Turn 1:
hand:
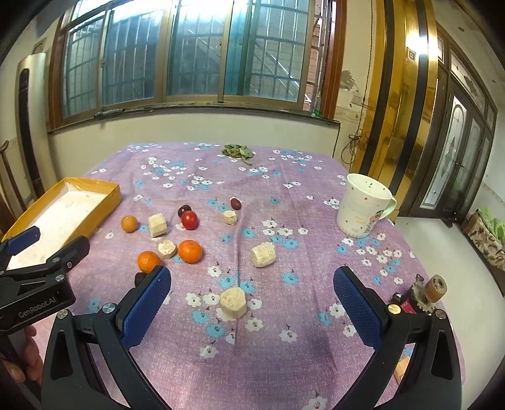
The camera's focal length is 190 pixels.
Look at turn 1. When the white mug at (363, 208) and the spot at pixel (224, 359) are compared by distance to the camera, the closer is the spot at pixel (224, 359).
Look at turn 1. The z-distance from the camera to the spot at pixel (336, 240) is 336 mm.
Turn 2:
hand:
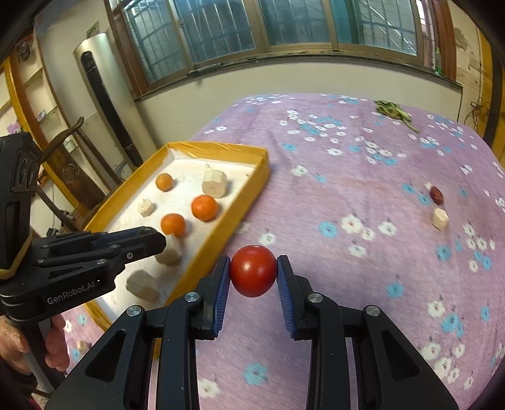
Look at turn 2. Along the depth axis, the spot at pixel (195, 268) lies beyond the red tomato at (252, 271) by 78 mm.
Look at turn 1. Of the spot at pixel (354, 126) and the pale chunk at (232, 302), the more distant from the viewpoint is the spot at pixel (354, 126).
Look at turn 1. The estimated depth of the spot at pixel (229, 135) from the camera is 1311 mm.
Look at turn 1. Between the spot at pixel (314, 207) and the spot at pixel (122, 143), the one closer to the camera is the spot at pixel (314, 207).
